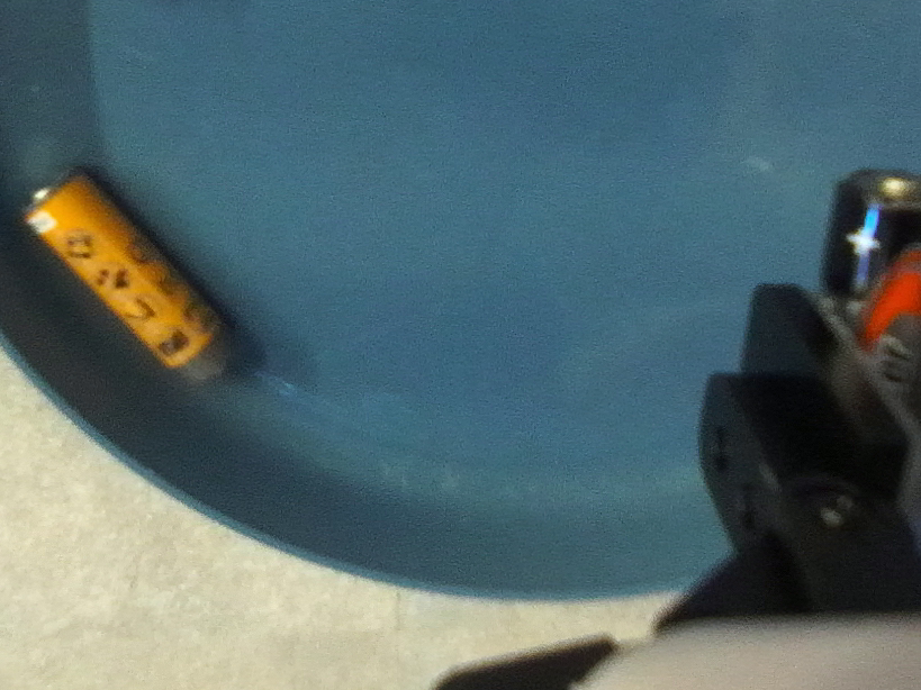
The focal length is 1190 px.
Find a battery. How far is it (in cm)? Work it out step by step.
Position in the image: (108, 251)
Edge pixels: (48, 188), (219, 372)
Size in pixels = √((219 − 48)² + (372 − 188)²) = 251 px
True size ≈ 4.9 cm
Depth = focal length × true size ÷ size in pixels = 1190 × 4.9 ÷ 251 = 23.2 cm
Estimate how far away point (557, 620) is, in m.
0.284
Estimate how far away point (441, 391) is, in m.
0.253
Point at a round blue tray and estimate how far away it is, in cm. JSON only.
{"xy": [550, 7], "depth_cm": 21.8}
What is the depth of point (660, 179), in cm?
23.3
